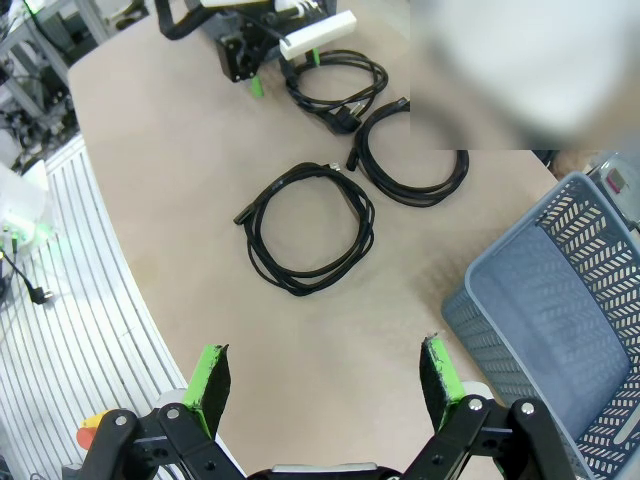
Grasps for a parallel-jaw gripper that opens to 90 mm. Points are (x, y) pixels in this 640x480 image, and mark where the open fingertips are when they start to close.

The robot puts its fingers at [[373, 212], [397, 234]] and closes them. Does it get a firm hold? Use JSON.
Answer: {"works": false, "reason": "finger_hits_object"}

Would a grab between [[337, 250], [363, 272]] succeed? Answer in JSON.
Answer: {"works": true}

